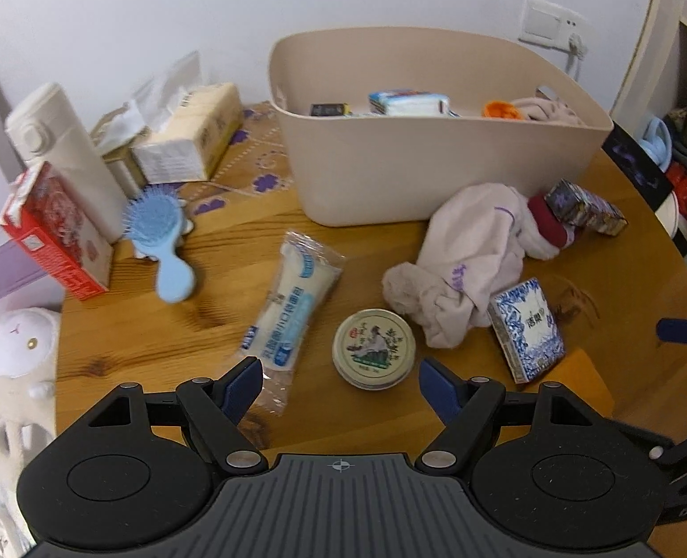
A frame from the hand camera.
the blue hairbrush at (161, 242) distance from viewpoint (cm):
26
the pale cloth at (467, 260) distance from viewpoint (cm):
18
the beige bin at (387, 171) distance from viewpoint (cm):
22
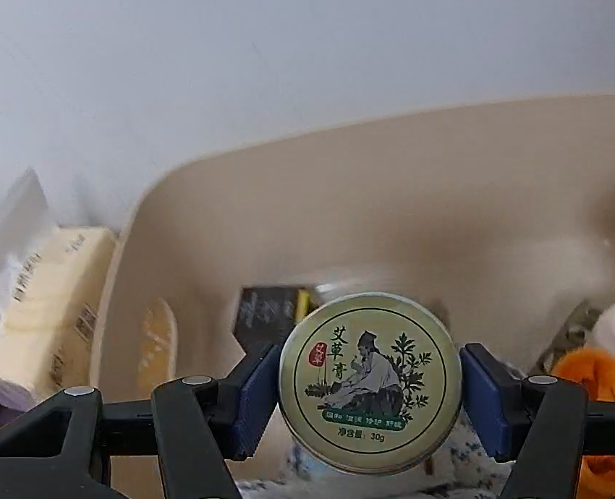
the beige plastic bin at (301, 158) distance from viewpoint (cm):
28
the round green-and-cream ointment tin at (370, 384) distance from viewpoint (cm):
13
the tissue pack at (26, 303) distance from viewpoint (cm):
30
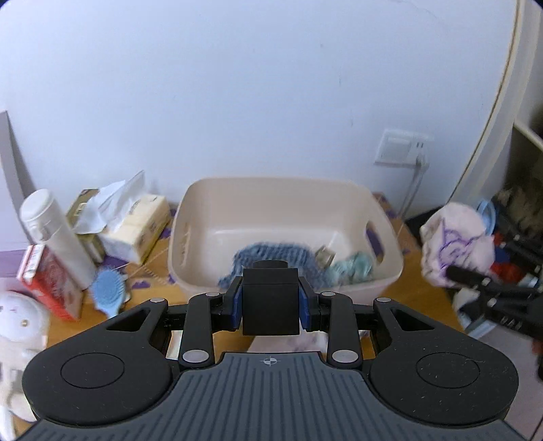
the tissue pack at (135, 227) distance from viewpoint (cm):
37
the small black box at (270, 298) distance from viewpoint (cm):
13
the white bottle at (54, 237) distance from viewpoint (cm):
26
